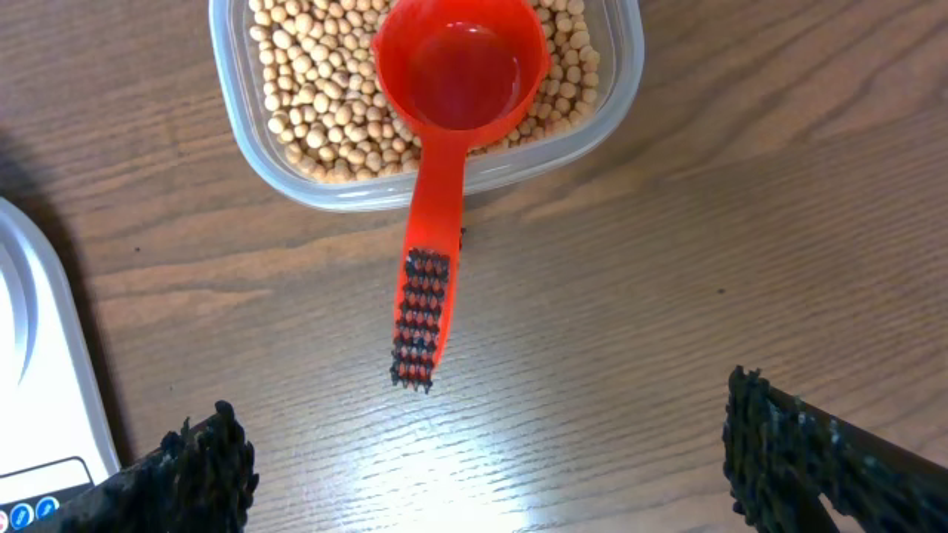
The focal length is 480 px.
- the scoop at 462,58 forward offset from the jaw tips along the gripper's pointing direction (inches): 5.8
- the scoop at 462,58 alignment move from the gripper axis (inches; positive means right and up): [-0.1, 2.6]
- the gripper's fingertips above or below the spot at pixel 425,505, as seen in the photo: above
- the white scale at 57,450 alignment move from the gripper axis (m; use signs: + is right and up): [-0.208, -0.114]
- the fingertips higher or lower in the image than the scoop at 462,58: lower
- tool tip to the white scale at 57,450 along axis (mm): 105
